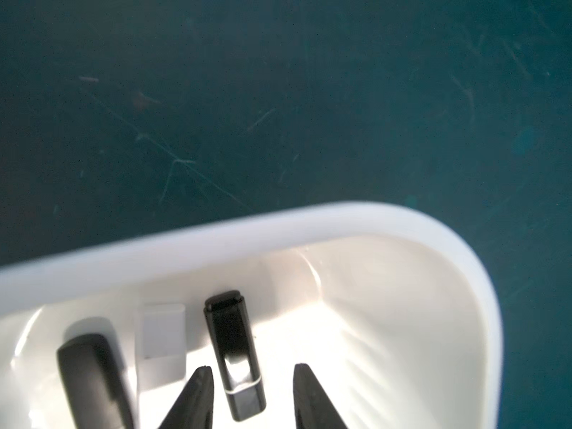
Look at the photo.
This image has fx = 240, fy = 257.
Give me the depth of the black usb flash drive at x=233, y=345.
1) 0.05 m 2) 0.10 m
Answer: 2)
Distance from the end of the fingers to the white drive at x=162, y=334, please.
1) 0.18 m 2) 0.04 m 3) 0.08 m
Answer: 2)
Work out how far the dark rounded drive at x=86, y=367 is from the camera's viewpoint.
1) 0.09 m 2) 0.05 m
Answer: 1)
